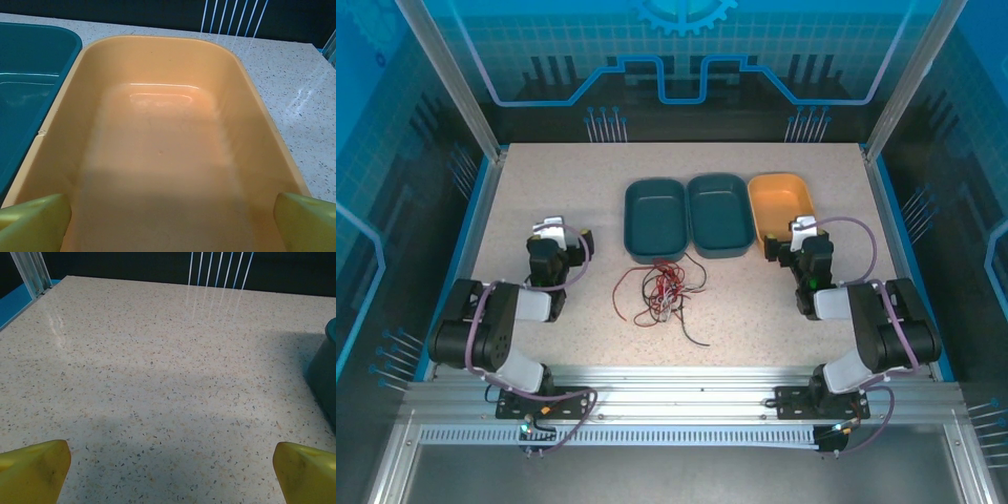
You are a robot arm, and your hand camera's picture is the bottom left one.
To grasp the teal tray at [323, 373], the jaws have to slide right.
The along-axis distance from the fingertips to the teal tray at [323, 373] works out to 4.8 inches.
